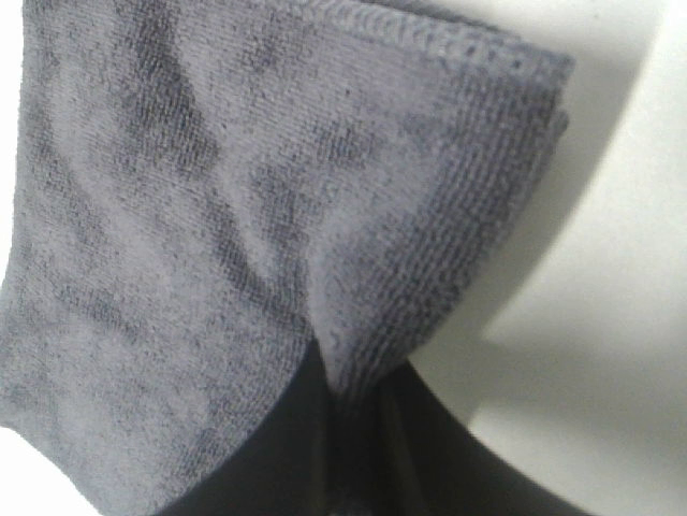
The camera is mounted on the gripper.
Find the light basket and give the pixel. No light basket in view
Point (290, 414) to point (78, 175), how far, in cm? Leave out the unit. 11.1
How far from the camera would you say point (264, 112) is, in cm? Leave out the unit. 12.4
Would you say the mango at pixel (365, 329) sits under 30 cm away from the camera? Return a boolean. No mango visible
What is the Euclidean distance between the towel at pixel (216, 194) and point (362, 156), in cm? Leave out the unit. 4.4
